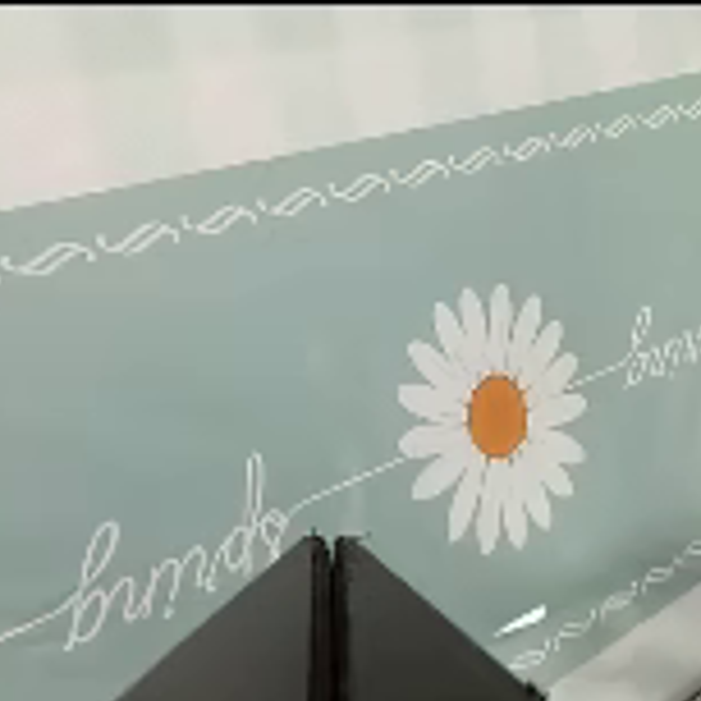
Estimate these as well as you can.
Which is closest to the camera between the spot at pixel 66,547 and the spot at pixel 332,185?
the spot at pixel 66,547
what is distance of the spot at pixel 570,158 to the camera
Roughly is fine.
53 centimeters
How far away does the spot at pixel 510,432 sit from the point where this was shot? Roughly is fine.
49 centimeters
